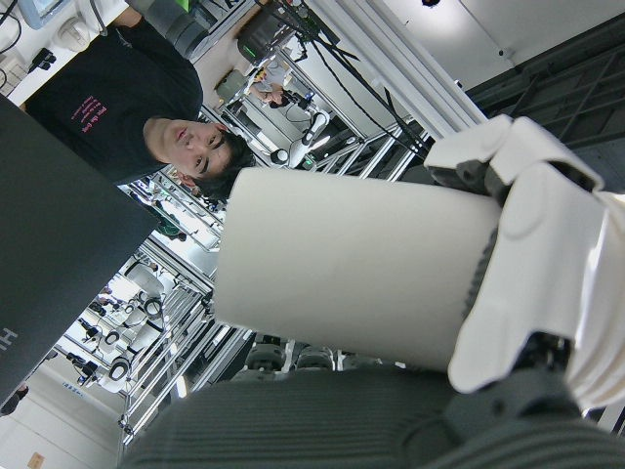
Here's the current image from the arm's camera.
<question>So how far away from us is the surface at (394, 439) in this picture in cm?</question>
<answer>approximately 8.1 cm</answer>
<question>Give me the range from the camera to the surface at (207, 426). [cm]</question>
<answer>approximately 8.5 cm</answer>
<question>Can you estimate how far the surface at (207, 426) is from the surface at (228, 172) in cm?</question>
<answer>approximately 119.2 cm</answer>
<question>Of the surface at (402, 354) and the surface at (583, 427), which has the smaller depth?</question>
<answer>the surface at (583, 427)</answer>
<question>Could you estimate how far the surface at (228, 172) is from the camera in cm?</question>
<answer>approximately 123.8 cm</answer>
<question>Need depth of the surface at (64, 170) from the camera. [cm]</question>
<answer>approximately 56.4 cm</answer>
